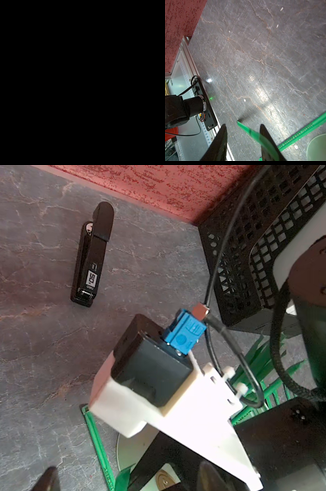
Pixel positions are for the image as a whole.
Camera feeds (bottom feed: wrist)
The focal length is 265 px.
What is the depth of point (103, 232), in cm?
39.0
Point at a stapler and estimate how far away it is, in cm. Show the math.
Pixel: (93, 258)
Edge pixels: (79, 304), (103, 201)
Size in the image = √((103 - 79)² + (304 - 201)²) = 106 px
Actual size ≈ 15.2 cm
Depth = focal length × actual size / size in the image = 265 × 15.2 / 106 = 38.0 cm
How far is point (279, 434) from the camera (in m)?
0.147
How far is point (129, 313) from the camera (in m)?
0.430
